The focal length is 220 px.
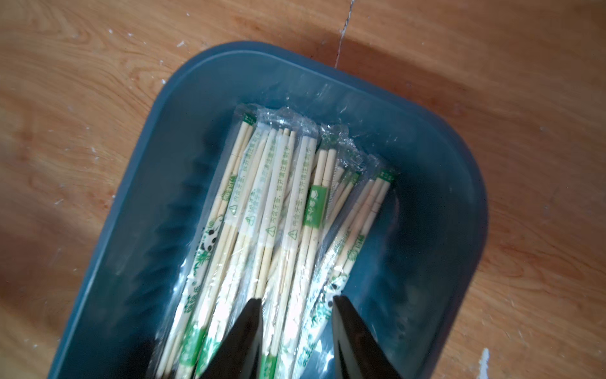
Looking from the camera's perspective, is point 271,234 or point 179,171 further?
point 271,234

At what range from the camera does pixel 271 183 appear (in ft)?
0.521

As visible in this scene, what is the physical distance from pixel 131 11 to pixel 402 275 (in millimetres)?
285

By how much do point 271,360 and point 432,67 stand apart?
23.0 centimetres

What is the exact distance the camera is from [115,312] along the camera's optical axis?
0.131 m

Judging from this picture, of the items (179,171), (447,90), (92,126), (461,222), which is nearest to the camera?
(461,222)

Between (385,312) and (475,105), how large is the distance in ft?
0.485

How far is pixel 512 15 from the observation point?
0.507 feet

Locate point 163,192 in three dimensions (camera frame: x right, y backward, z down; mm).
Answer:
(-86, -131, 1)

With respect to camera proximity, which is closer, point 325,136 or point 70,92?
point 325,136

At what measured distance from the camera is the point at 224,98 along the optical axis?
0.439ft

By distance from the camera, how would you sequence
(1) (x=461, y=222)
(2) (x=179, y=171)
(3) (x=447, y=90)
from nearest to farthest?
(1) (x=461, y=222) → (2) (x=179, y=171) → (3) (x=447, y=90)

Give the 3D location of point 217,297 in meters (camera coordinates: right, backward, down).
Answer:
(-0.064, -0.160, 0.075)

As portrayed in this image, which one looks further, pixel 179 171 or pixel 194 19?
pixel 194 19

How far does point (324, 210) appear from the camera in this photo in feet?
0.515

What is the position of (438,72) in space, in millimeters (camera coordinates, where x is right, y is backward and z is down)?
(99, -159, -80)

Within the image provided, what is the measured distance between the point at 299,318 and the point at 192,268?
0.280 feet

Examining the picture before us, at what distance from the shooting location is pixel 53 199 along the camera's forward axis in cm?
18.3

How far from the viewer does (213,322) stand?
0.159 meters

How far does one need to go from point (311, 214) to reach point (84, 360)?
0.156 m

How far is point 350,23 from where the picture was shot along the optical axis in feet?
0.535

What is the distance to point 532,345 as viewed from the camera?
155mm

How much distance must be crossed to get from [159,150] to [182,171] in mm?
24
